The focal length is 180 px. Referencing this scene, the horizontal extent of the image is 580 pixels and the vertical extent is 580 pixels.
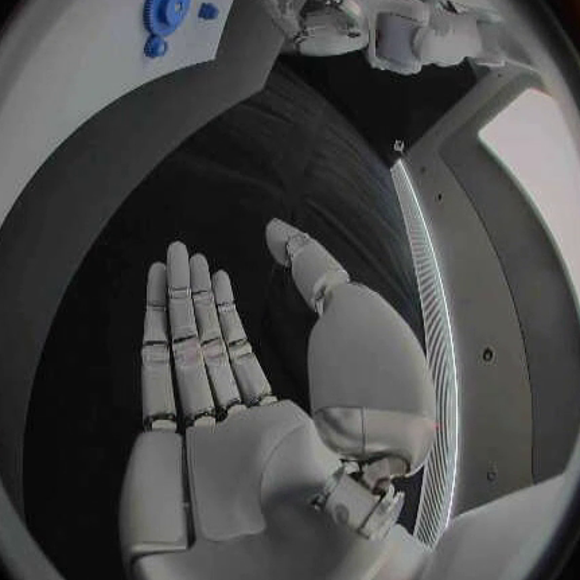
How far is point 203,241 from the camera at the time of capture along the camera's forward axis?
1.912 feet

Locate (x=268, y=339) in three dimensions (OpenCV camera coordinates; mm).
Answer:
(-73, 137, 611)

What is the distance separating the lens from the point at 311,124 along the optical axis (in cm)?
144.7

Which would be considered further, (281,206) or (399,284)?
(399,284)

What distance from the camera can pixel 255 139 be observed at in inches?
36.52

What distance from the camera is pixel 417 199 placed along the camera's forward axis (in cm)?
235.4

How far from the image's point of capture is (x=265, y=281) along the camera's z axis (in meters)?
0.681

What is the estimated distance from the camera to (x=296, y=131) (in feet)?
4.057

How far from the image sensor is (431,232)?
2.103m

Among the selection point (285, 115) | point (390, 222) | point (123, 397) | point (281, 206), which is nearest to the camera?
point (123, 397)

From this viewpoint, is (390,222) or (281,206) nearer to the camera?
(281,206)

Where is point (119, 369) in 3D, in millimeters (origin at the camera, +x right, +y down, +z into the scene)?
(-415, 153, 301)

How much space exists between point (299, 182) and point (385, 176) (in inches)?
83.23

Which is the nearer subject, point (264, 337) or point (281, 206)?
point (264, 337)

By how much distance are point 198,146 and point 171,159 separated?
0.164m

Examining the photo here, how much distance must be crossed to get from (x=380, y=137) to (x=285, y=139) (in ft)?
7.857

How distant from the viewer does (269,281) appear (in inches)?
27.18

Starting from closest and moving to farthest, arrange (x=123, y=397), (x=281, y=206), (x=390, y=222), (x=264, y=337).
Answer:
(x=123, y=397), (x=264, y=337), (x=281, y=206), (x=390, y=222)

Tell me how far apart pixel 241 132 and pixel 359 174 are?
4.355 feet

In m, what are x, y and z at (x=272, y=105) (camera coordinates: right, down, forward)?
(-0.121, -1.199, 1.182)

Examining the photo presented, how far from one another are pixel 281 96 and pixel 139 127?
5.771ft

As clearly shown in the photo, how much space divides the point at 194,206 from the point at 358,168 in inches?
69.88

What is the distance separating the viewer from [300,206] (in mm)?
967
